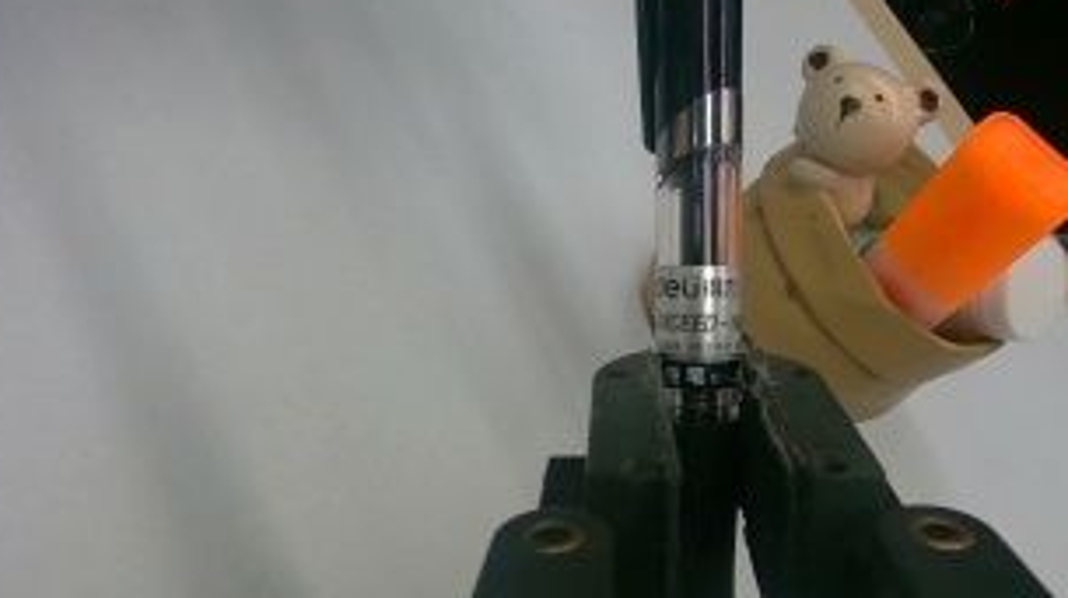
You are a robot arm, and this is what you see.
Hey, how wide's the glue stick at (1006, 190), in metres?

0.024 m

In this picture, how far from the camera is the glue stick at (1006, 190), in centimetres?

14.3 cm

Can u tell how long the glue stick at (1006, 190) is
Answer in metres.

0.046 m

